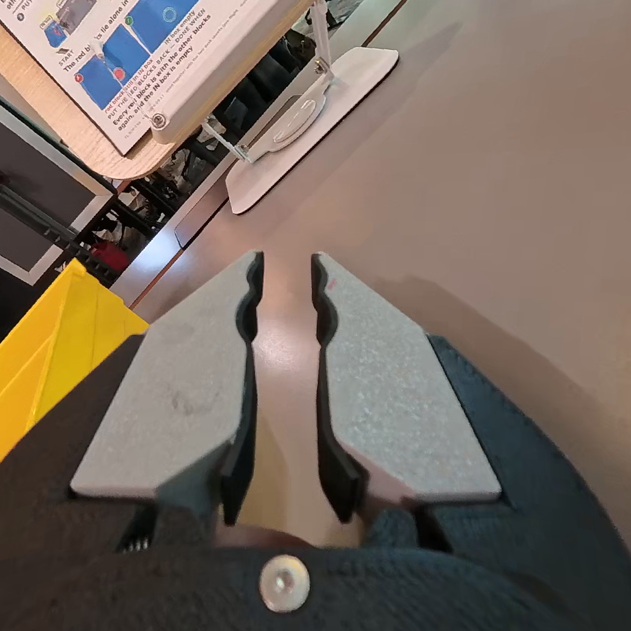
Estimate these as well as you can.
Which has the larger depth value, the spot at (424, 74) or the spot at (338, 227)?
A. the spot at (424, 74) B. the spot at (338, 227)
A.
Which has the larger depth value, the spot at (3, 421) or the spot at (546, 473)?
A. the spot at (3, 421) B. the spot at (546, 473)
A.
Which has the larger depth value, the spot at (434, 370) or the spot at (294, 476)?
A. the spot at (434, 370) B. the spot at (294, 476)
B.
Please determine how far apart the spot at (3, 421) and the spot at (338, 227) are.
A. 0.23 metres B. 0.17 metres C. 0.33 metres D. 0.12 metres
C.
how far is it the spot at (546, 473) to the spot at (424, 74)
A. 0.35 metres B. 0.75 metres
A.
